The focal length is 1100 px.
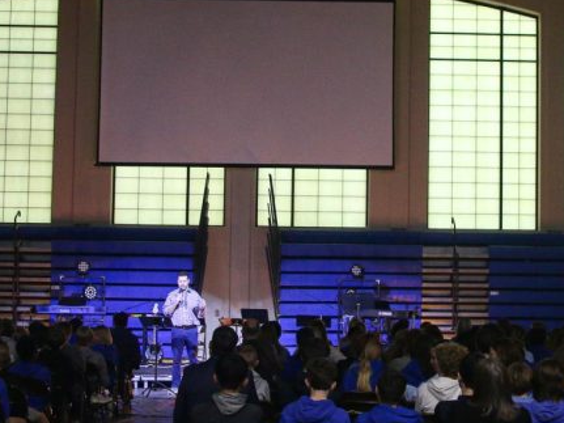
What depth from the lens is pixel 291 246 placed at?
18.7 m

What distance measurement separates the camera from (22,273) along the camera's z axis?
18452 millimetres

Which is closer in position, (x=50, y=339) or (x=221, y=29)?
(x=50, y=339)

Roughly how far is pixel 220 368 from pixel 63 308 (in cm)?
1231

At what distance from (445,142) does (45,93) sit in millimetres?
7042

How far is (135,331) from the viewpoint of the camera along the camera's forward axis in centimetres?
1817

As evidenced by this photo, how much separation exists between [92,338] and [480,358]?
8.09m

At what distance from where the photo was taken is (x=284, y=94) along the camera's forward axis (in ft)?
57.4

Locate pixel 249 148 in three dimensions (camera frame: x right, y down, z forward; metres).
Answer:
(-0.52, -0.99, 17.52)

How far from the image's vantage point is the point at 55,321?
58.2 feet

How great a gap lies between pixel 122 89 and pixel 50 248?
3.07 meters

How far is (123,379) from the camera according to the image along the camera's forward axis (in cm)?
1401

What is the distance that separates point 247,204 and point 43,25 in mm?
4751

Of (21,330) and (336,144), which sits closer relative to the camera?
(21,330)

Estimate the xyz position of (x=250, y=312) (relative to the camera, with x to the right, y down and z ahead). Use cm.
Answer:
(-48, 154, 1684)

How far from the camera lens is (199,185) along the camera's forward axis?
1934 centimetres

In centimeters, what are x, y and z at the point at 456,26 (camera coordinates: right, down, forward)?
(307, -324, 1955)

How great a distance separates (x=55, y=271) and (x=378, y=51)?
21.2 ft

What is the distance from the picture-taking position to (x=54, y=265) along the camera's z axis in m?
18.5

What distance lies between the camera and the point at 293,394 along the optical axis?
8.67 m

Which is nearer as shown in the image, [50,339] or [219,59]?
[50,339]
